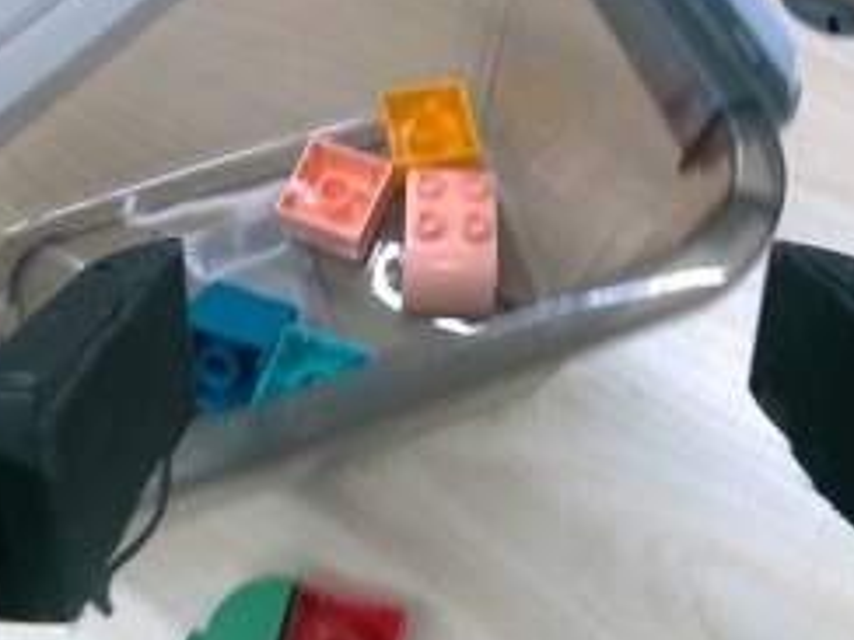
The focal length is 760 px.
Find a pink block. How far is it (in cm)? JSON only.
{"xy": [449, 257], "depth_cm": 25.9}
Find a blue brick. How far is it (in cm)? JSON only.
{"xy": [316, 354], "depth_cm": 24.7}
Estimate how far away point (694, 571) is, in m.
0.234
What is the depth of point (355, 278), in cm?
27.9
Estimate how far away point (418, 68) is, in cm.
29.6
